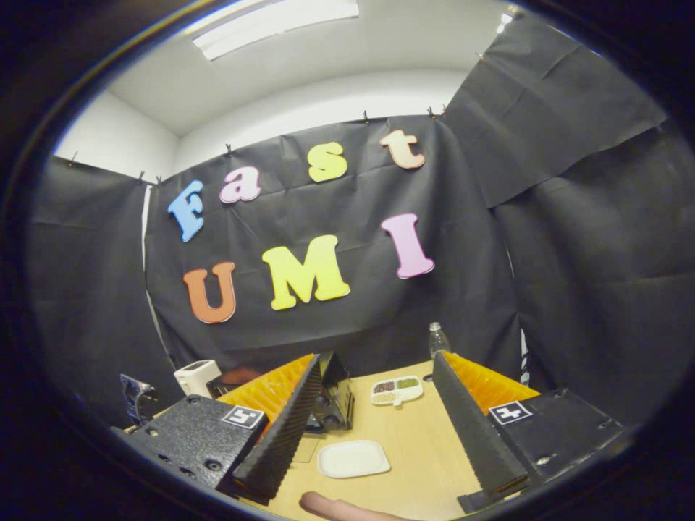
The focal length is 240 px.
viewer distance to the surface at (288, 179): 1104 millimeters
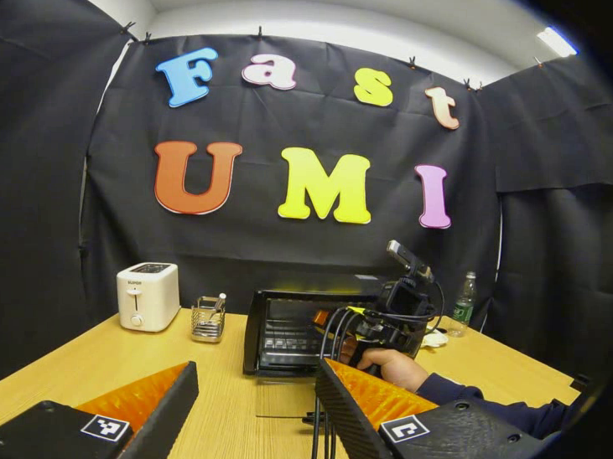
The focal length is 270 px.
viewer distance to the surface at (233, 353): 468 millimeters
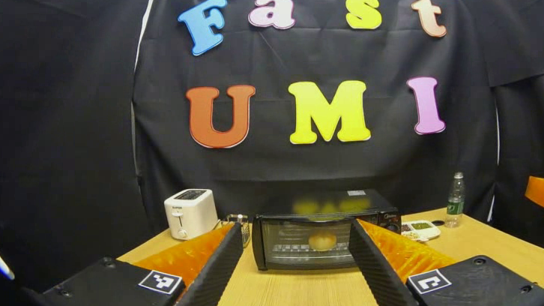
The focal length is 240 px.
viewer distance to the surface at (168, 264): 97 millimeters
